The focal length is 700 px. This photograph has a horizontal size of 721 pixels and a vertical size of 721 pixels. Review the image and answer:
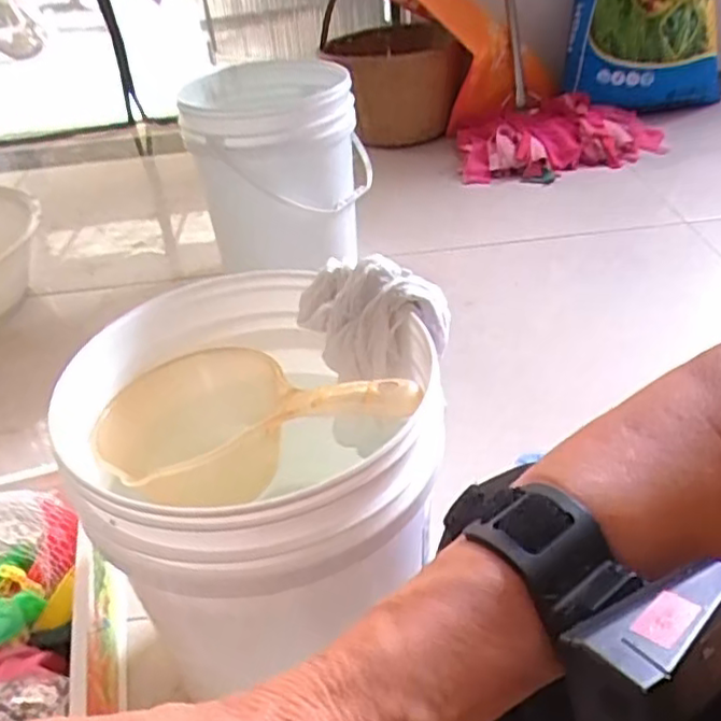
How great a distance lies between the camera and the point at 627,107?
1.543m

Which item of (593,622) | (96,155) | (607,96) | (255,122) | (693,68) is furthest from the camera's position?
(96,155)

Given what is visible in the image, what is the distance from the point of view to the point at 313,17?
1.848 m

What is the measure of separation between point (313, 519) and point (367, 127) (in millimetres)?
1313

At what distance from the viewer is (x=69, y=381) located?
553 millimetres

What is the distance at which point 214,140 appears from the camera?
106.1 cm

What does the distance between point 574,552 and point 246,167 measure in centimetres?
91.1

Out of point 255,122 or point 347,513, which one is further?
point 255,122

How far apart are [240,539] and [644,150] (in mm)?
1399

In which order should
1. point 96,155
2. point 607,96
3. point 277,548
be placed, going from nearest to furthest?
1. point 277,548
2. point 607,96
3. point 96,155

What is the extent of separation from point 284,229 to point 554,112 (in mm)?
659

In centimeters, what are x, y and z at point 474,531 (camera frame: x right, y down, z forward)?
(4.0, 6.0, 24.9)

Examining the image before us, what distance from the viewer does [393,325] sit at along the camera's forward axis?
1.914ft

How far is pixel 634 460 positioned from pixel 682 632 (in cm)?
7.0

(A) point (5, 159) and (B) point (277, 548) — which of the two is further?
(A) point (5, 159)

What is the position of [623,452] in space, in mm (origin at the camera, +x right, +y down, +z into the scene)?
(99, 35, 264)

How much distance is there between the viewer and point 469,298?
1.189 m

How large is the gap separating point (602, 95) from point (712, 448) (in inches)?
55.02

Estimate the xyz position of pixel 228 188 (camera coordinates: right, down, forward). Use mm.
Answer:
(-208, -271, 1108)

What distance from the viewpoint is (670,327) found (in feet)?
4.266

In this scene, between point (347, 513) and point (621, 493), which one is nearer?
point (621, 493)

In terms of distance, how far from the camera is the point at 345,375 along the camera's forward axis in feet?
2.004

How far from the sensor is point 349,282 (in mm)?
600
